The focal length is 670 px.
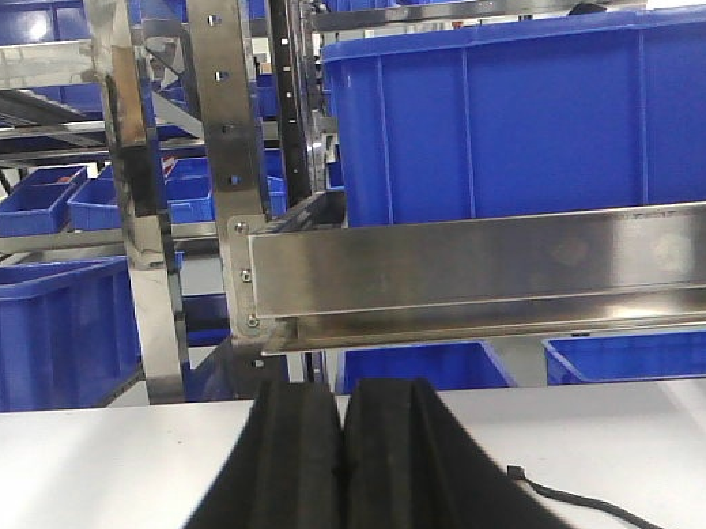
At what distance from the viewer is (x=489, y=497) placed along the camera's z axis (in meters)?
0.08

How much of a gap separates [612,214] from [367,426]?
18.87 inches

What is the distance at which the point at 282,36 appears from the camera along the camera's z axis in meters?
0.97

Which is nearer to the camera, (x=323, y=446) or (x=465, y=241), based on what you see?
(x=323, y=446)

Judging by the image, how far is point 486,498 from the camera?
0.08m

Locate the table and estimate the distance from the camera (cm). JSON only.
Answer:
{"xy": [41, 490], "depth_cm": 53.0}

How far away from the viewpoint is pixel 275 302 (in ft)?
1.80

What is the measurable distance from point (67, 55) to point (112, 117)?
6.5 cm

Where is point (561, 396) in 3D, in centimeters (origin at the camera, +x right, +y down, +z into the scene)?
(18.7, 11.9, 60.9)

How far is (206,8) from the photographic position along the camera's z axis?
61.1 cm

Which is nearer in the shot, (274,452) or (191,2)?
(274,452)

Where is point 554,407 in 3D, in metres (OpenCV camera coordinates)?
(0.176, 0.125, 0.592)

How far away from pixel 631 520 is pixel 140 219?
1.573ft

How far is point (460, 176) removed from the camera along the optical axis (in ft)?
1.77

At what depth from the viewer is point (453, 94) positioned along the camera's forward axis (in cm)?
52.7

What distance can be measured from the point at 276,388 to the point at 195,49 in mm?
576

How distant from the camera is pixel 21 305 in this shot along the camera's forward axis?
67.8 cm

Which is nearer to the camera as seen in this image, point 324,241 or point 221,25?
point 324,241

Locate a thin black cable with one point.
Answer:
[635, 521]
